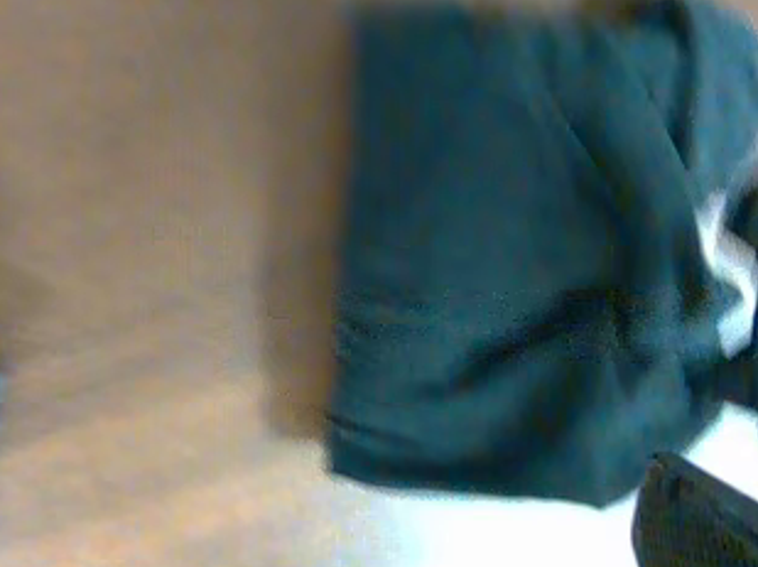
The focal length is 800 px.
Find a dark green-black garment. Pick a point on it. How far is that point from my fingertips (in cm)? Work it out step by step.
Where the fingertips would meet: at (286, 499), depth ~ 9.5 cm
Dark green-black garment: at (555, 128), depth ~ 41.4 cm
Ahead = object depth - fingertip depth = 41.4 - 9.5 = 31.9 cm
Right of the fingertips ~ 13.6 cm
Down from the fingertips ~ -8.0 cm
Straight-line distance = sqrt(ahead**2 + right**2 + down**2) = sqrt(31.9**2 + 13.6**2 + (-8.0)**2) = 35.6 cm
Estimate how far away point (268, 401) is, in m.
0.41
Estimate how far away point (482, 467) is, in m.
0.40
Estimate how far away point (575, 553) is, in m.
0.46
